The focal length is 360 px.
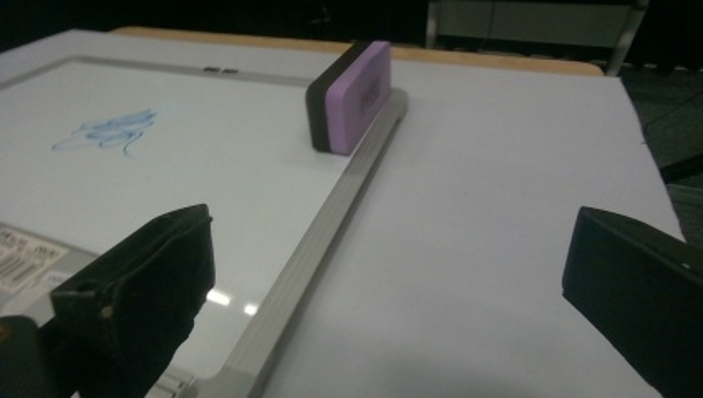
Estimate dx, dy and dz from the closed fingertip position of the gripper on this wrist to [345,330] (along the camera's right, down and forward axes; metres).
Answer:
(-0.011, 0.057, 0.060)

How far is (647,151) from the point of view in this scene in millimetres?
265

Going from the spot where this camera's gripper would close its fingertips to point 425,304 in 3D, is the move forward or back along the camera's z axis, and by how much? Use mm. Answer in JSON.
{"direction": "forward", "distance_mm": 68}

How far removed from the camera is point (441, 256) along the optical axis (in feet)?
0.665

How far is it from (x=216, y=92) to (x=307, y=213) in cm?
20.9

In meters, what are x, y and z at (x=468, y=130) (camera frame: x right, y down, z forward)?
(0.099, -0.058, 0.303)

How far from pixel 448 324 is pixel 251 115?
244mm

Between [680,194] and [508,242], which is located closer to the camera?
[508,242]

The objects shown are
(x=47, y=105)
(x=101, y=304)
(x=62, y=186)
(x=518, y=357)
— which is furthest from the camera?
(x=47, y=105)

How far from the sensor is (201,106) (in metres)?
0.339

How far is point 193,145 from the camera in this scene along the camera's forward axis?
0.953ft

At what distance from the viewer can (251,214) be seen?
0.227 m

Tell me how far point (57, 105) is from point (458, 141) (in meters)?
0.394

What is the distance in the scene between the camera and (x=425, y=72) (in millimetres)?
399

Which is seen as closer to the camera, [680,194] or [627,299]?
[627,299]

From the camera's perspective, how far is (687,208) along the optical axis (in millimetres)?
1089

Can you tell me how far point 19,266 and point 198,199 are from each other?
10.1 cm

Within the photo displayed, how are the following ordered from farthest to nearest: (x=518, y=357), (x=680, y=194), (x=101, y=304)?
1. (x=680, y=194)
2. (x=518, y=357)
3. (x=101, y=304)

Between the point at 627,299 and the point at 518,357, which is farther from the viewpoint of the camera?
the point at 518,357

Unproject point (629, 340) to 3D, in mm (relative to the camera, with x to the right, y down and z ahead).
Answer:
(57, 29, 73)

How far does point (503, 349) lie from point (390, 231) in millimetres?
88

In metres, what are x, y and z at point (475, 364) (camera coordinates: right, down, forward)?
(0.054, 0.072, 0.157)

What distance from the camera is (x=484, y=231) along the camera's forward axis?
21.6 cm

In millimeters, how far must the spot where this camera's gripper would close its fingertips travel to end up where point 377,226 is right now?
112

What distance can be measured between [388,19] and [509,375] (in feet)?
6.281

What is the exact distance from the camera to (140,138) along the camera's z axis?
30.2cm

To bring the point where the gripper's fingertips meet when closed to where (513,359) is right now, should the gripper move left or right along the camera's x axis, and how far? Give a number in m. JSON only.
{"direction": "right", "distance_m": 0.063}
